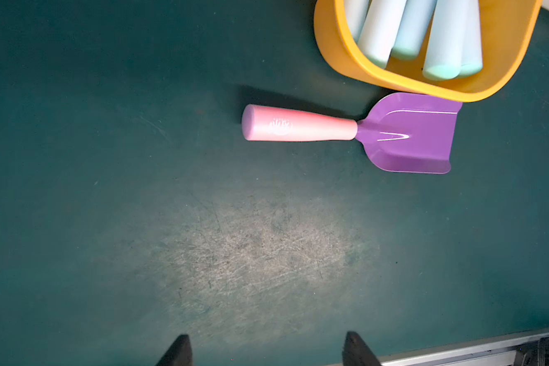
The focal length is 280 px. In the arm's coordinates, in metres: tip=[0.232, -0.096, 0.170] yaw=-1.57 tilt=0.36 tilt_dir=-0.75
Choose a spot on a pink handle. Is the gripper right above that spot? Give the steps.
Pink handle: pixel (348, 131)
Spot straight below the gripper: (225, 194)
Error right in the image ≈ 0.107 m
Error up in the image ≈ 0.051 m
Image right, in the arm's axes = (cos(yaw), sin(yaw)) = (cos(-1.57), sin(-1.57)) = (0.001, -1.000)
Image up, in the arm's axes = (-sin(yaw), cos(yaw)) = (1.000, 0.001)
Move = error right × image right + error up × image up = 0.107 × (0.001, -1.000) + 0.051 × (1.000, 0.001) = (0.051, -0.107) m
Target = tip + move = (0.232, -0.096) + (0.051, -0.107) = (0.283, -0.203) m
Length of the move = √(0.051² + (-0.107)²) = 0.119 m
Lined up (within 0.02 m)? 0.119 ≥ 0.02, so no
